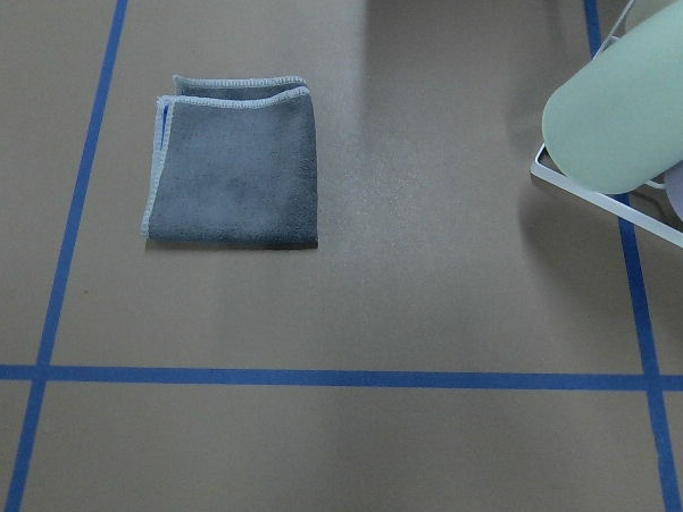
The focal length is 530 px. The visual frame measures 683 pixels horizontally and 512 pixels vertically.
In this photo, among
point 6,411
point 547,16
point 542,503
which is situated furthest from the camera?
point 547,16

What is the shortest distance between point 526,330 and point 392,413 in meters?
0.103

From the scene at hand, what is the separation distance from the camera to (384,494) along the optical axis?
32.0 centimetres

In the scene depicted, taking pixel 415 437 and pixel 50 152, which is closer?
pixel 415 437

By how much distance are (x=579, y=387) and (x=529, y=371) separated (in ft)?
0.103

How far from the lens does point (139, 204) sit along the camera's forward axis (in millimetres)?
390

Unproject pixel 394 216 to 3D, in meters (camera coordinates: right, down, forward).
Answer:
(0.038, -0.029, 0.377)

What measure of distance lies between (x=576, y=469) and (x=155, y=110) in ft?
1.288

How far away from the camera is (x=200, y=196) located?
37.8cm

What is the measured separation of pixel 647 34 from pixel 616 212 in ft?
0.493

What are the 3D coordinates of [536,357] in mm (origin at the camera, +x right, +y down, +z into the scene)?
(126, 65, 341)

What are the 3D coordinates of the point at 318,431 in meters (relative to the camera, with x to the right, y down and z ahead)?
(-0.014, 0.111, 0.333)

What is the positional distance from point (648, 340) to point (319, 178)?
24.7 cm

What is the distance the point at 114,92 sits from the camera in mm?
424

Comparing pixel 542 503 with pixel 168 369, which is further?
pixel 168 369

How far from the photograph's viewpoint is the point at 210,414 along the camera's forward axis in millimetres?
340

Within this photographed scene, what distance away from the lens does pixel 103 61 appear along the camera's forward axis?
1.425ft

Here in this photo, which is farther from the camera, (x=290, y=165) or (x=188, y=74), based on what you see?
(x=188, y=74)

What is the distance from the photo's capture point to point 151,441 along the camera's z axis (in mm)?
336

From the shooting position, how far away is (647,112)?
0.256m

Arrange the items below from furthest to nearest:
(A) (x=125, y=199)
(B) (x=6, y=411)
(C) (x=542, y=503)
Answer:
(A) (x=125, y=199) → (B) (x=6, y=411) → (C) (x=542, y=503)

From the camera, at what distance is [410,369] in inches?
13.50

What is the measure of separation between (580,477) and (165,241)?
0.313 meters
